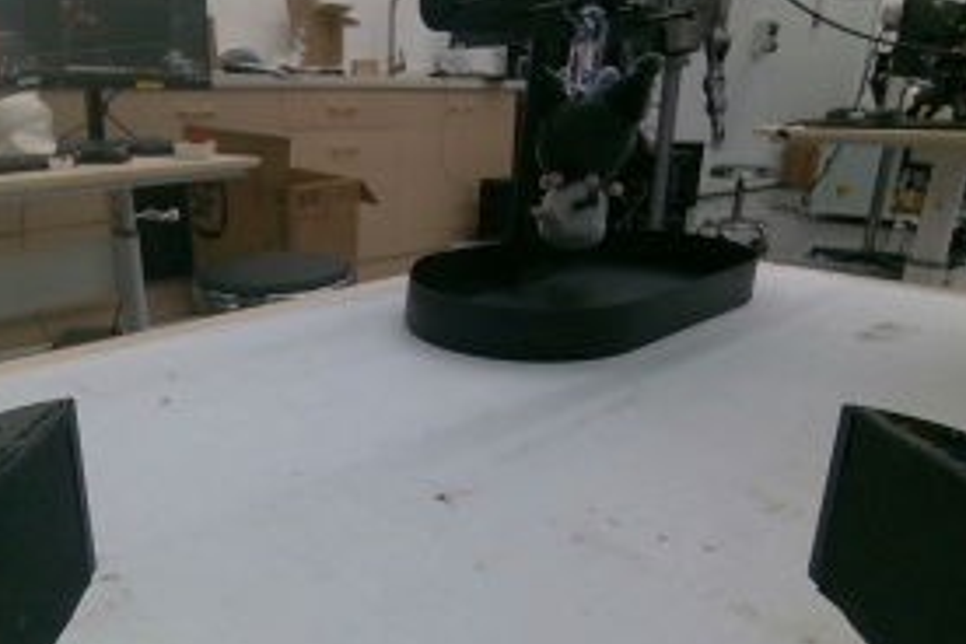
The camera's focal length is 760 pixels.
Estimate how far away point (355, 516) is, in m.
0.265
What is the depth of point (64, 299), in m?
2.144
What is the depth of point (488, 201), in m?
3.437
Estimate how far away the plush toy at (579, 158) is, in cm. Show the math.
Real size ~ 12.5 cm
Opposite edges: (552, 244), (609, 68)
Size in pixels = sqrt((609 - 552)**2 + (244 - 68)**2) = 185 px
Depth = focal length * real size / size in pixels = 760 * 12.5 / 185 = 51.4 cm
